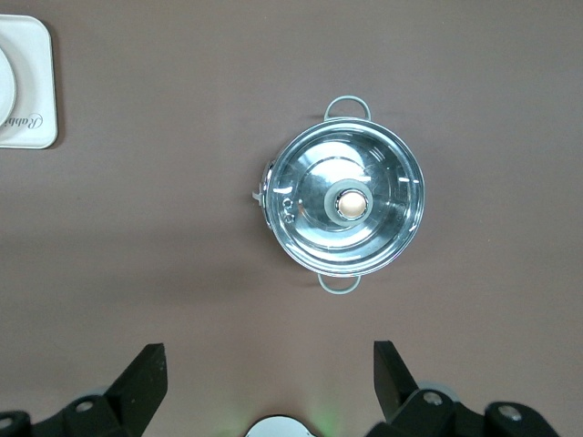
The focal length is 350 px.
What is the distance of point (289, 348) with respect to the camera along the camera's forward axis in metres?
0.703

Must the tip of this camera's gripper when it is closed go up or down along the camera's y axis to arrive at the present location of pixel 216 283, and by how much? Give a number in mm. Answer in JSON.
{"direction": "down", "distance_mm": 63}

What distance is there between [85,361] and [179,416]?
220mm

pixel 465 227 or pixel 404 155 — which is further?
pixel 465 227

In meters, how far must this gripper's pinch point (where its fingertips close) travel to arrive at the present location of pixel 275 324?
0.552

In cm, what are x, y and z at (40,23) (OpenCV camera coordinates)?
(-43.0, -33.5, 59.5)

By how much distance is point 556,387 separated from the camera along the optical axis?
73.2cm

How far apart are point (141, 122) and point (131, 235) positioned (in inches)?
8.24

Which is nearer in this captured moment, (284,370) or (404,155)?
(404,155)

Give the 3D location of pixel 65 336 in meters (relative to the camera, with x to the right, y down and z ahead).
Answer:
(-0.451, 0.230, 0.688)

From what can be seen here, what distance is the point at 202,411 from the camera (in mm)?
720

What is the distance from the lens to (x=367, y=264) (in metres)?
0.554

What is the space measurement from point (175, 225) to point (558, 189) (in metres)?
0.733

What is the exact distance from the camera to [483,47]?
0.625 m

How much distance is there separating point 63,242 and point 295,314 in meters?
0.463

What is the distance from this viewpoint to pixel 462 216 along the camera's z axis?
2.203ft

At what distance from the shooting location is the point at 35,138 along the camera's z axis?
2.050 feet

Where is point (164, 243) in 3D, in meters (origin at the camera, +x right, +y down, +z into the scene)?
(-0.245, 0.045, 0.665)

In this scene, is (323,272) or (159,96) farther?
(159,96)

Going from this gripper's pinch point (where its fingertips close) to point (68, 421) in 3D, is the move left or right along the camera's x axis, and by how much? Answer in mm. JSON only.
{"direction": "left", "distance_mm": 52}

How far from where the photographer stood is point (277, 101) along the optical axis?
63.1cm

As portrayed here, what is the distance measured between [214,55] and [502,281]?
2.278 ft

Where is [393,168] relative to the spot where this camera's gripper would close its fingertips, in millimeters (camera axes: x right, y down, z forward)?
(170, -142, 402)

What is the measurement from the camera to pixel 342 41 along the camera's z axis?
618mm

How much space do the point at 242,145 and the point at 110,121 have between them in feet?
0.788
